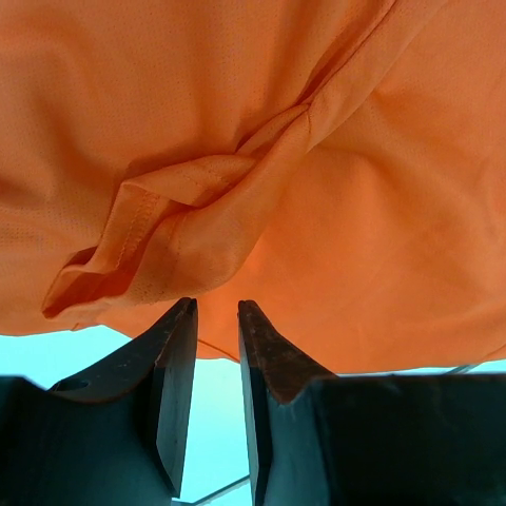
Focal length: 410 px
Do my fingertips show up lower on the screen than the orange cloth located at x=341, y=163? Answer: Yes.
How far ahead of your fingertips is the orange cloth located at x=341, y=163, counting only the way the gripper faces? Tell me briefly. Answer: 6.4 cm more.
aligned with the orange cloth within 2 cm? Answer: no
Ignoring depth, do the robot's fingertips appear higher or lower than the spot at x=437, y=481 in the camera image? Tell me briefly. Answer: The robot's fingertips are higher in the camera image.
